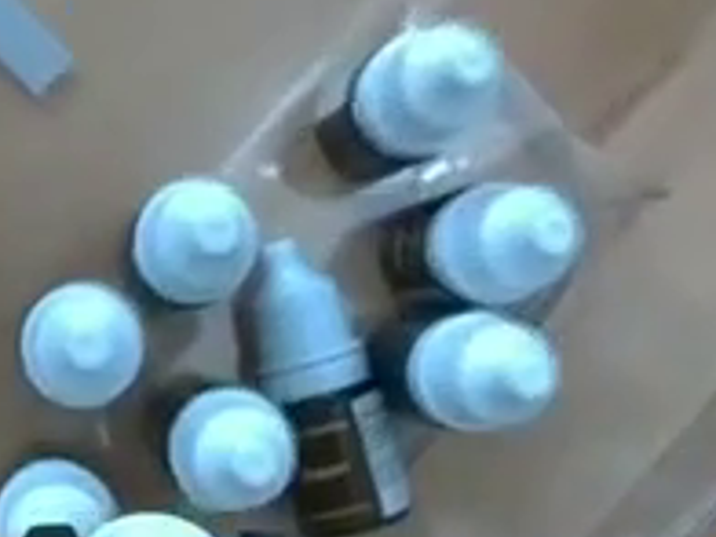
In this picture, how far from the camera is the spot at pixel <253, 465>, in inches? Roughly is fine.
Approx. 7 in
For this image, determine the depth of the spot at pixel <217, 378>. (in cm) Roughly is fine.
Approx. 21 cm
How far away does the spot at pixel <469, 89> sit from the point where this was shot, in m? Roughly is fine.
Approx. 0.17 m
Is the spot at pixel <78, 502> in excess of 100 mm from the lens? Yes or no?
Yes
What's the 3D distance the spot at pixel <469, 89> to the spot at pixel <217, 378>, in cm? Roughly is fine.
Approx. 7 cm
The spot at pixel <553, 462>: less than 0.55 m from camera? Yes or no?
Yes
